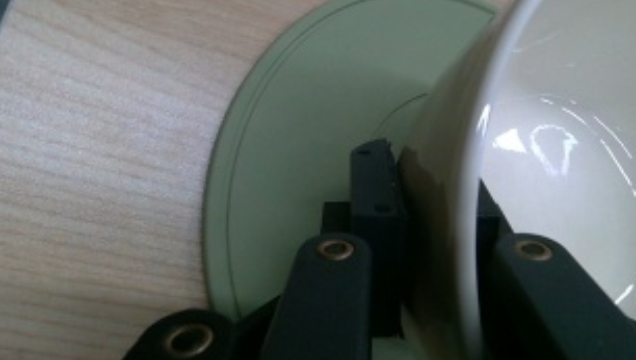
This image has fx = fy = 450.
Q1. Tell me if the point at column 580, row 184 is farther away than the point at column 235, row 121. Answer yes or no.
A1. Yes.

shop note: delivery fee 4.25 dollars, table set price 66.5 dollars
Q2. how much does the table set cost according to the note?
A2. the table set costs 66.5 dollars.

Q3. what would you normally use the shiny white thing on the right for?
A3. it's normally used for holding food, like soup or cereal.

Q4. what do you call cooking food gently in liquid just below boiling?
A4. simmering

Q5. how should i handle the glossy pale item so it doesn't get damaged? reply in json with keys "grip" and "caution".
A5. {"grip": "hold the side wall firmly but gently", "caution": "don't squeeze too hard or drop it, it could chip"}

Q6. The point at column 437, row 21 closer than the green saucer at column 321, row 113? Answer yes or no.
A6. No.

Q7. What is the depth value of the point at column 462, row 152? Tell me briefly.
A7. Around 7.2 centimetres.

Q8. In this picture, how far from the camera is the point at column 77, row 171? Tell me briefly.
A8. I'd estimate 10.9 centimetres.

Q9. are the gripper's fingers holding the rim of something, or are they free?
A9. they're on either side of the bowl's rim, so they're not free.

